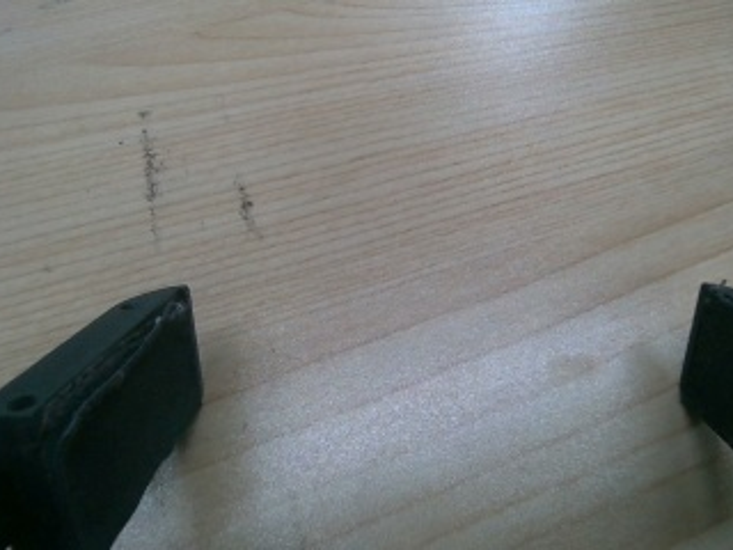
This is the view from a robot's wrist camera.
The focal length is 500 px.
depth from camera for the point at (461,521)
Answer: 0.088 metres.
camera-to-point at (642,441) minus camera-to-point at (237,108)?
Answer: -0.036 metres.
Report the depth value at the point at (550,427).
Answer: 0.095 metres.
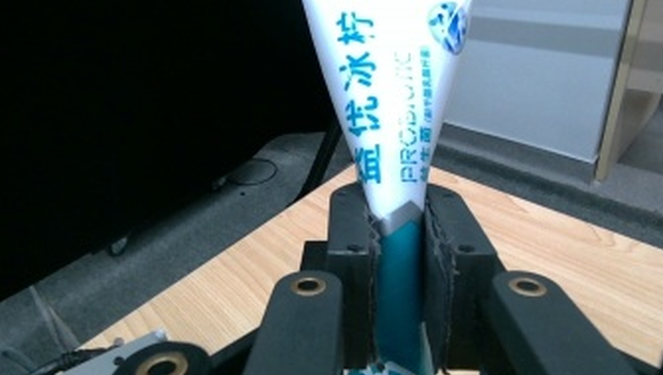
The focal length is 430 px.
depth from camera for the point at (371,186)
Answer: 0.091 metres.
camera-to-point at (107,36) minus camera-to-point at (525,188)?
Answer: -0.227 metres.
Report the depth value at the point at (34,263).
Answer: 1.236 metres.
